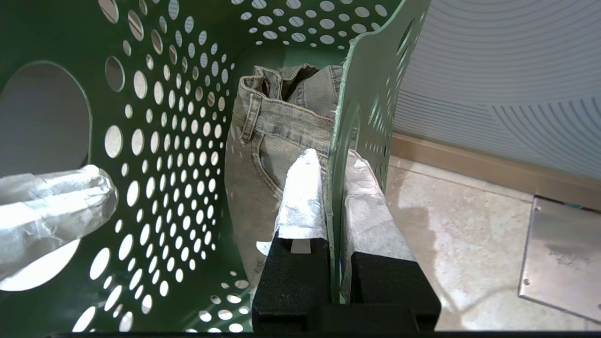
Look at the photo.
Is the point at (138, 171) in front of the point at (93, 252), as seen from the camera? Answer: No
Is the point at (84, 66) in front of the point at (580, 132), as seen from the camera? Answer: Yes
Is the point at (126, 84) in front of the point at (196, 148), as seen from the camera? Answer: Yes
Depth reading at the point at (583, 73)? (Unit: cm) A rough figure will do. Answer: 31 centimeters
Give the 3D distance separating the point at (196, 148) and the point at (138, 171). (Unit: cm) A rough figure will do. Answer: 9 centimeters
